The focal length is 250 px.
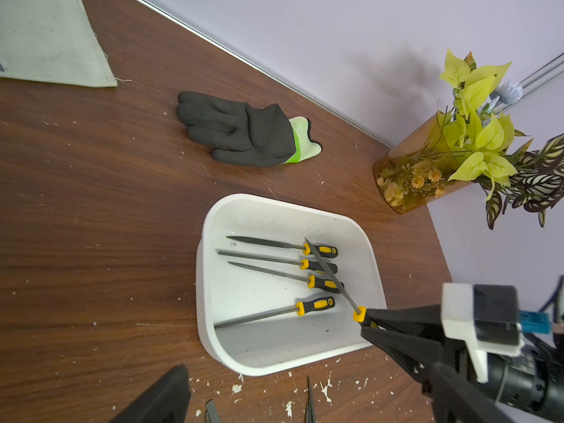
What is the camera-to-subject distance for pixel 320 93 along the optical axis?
0.57m

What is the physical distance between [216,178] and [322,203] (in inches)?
7.43

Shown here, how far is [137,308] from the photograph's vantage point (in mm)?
235

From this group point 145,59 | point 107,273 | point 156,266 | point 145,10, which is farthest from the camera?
point 145,10

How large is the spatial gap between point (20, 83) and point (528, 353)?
1.706 feet

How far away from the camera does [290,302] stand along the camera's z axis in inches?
12.56

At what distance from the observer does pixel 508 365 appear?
19.2 cm

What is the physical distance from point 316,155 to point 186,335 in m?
0.36

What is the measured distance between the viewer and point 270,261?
1.076 feet

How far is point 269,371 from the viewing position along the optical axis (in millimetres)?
205

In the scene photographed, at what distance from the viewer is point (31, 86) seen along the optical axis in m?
0.27

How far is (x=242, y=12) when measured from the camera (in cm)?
43.8

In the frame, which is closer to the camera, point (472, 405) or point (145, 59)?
point (472, 405)

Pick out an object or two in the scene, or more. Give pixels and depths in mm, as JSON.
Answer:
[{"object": "storage box", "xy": [203, 288], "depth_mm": 208}]

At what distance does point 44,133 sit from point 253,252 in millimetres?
224

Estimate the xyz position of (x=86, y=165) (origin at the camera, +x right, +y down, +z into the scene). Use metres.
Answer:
(-0.187, -0.040, 0.264)

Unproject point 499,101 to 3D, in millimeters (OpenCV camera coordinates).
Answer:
(394, -186, 423)

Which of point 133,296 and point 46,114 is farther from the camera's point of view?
point 46,114
